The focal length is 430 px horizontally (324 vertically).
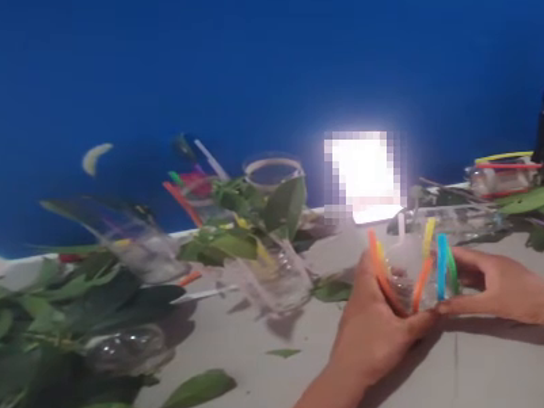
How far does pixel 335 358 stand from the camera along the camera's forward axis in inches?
14.79

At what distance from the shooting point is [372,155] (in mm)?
552

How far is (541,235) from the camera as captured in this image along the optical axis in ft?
1.45

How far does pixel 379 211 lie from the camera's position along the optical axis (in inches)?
21.93

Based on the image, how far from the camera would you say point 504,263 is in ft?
1.20

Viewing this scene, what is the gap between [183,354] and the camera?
516 mm

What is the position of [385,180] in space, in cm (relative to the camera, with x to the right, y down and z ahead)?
(14.2, -4.0, 55.1)

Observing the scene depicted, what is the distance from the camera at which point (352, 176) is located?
1.822ft

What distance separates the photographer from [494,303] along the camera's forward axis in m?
0.35

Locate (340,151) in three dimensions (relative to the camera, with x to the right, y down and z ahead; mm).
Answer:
(84, -89, 553)

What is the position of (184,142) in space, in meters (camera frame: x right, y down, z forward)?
(-0.088, -0.092, 0.549)

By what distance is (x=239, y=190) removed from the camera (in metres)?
0.49
